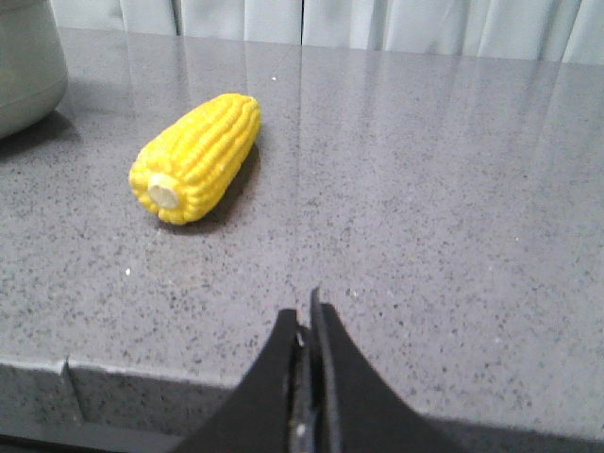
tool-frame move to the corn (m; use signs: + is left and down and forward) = [0.07, 0.00, 0.15]
